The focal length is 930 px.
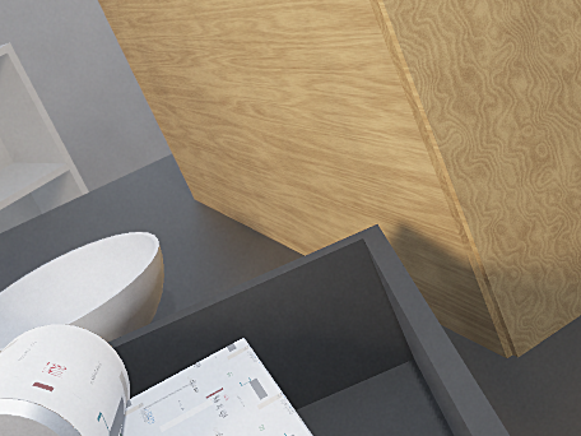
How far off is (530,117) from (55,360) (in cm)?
23.3

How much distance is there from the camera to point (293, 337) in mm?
463

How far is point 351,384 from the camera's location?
47.5 centimetres

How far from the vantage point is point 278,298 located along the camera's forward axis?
45.6 cm

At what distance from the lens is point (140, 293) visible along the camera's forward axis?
598mm

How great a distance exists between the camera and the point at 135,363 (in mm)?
458

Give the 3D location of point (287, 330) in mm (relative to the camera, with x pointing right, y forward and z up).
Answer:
(-2, 462, -56)

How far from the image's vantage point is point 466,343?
47.3 cm

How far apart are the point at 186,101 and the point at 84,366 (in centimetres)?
38.2

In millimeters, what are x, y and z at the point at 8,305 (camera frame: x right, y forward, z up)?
(-208, 684, -64)

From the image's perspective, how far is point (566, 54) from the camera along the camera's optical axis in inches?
16.73

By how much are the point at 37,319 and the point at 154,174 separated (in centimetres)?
38.4

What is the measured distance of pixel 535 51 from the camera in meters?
0.418

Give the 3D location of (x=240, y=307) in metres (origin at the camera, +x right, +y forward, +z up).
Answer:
(-0.025, 0.455, -0.044)

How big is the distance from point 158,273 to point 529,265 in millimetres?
272

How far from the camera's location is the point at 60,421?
322 millimetres
